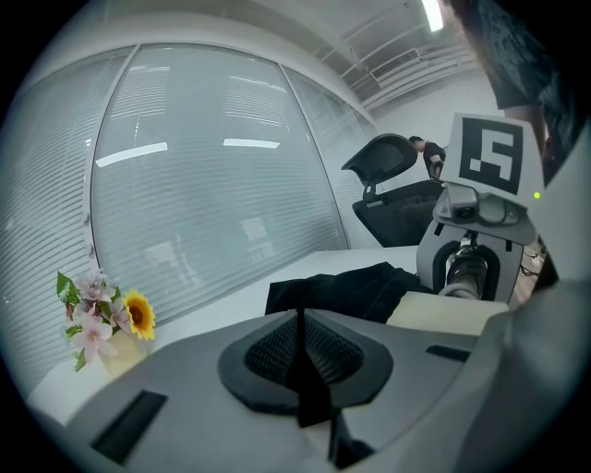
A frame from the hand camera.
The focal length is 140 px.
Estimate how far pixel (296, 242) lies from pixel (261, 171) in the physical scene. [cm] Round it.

About 35 cm.

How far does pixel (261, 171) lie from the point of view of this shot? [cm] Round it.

About 55 cm.

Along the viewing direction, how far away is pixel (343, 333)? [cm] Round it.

About 6 cm.

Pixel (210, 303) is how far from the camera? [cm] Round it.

About 36 cm.

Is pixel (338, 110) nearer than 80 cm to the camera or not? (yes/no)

No.

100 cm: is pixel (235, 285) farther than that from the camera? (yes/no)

No.

